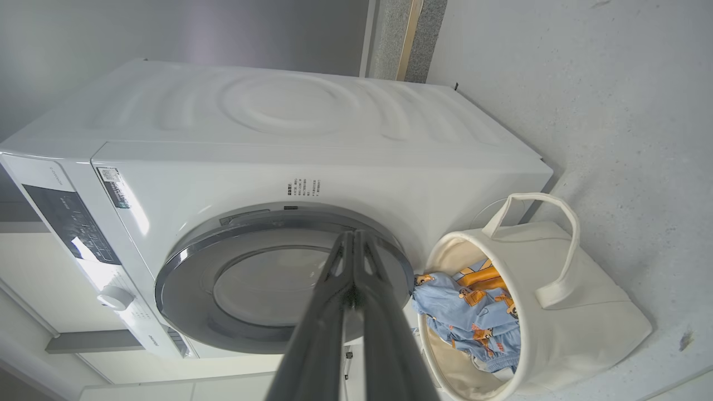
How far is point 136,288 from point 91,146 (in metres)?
0.27

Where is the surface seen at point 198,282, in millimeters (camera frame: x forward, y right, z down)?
(472, -268, 143)

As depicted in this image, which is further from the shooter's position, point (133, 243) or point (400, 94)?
point (400, 94)

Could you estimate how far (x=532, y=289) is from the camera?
336 mm

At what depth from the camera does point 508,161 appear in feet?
1.56

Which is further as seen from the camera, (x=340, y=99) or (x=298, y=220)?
(x=340, y=99)

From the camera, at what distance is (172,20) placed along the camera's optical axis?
3.400 ft

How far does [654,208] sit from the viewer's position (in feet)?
1.18

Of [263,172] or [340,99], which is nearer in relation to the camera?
[263,172]

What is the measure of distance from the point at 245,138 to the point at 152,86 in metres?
0.28

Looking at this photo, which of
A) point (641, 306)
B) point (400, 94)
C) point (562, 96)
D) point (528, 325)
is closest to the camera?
point (528, 325)

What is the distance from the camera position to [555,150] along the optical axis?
51.1 centimetres

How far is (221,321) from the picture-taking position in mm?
587

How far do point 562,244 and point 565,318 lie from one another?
0.14m

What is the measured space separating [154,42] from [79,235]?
104.4 cm

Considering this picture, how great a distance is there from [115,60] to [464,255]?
1.46 metres

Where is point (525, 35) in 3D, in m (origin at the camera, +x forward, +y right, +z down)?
(0.572, 0.373, -0.356)

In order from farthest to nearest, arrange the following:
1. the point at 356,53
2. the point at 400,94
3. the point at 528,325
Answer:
1. the point at 356,53
2. the point at 400,94
3. the point at 528,325

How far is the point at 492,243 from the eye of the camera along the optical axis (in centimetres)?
39.1

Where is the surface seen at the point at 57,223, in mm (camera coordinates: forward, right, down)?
(372, -420, 32)

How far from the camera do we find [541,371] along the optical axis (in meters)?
0.32

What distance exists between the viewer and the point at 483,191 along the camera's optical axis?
1.546 ft

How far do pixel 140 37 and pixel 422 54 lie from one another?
1097mm
